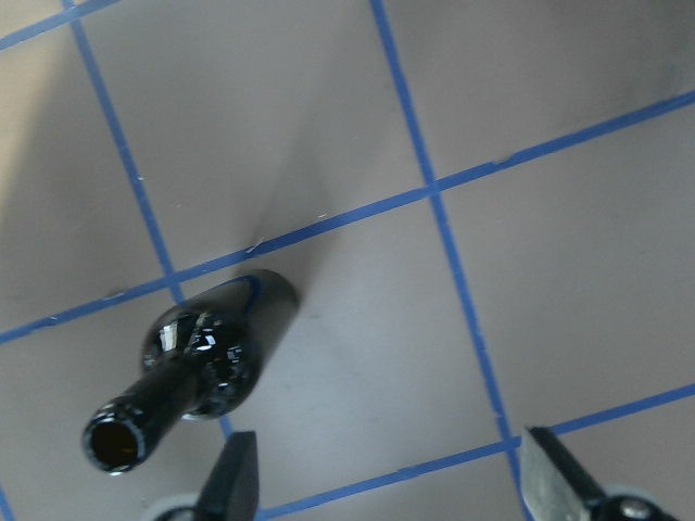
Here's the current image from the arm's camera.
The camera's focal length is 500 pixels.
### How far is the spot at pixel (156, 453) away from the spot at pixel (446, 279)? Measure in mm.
315 mm

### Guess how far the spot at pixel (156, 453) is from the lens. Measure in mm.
471 mm

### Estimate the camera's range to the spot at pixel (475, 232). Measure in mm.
427 mm

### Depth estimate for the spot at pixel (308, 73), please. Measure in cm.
41.6 cm

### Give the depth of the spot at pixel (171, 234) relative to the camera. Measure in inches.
17.4 in

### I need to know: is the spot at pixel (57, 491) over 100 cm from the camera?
no

